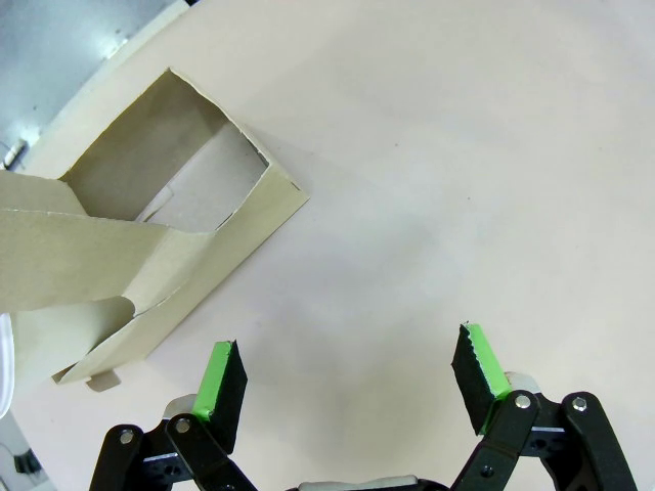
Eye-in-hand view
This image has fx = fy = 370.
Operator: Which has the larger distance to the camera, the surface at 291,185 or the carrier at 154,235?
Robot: the surface at 291,185
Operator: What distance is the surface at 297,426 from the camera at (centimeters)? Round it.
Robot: approx. 24 centimeters
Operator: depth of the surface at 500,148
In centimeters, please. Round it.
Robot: approx. 23 centimeters
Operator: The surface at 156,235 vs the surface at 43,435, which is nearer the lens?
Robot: the surface at 156,235
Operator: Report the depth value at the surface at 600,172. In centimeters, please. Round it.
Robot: approx. 21 centimeters
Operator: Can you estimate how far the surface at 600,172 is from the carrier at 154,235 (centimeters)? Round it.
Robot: approx. 28 centimeters
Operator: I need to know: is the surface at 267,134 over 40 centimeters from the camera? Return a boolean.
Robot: false
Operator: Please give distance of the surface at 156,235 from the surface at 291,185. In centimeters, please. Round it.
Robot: approx. 8 centimeters
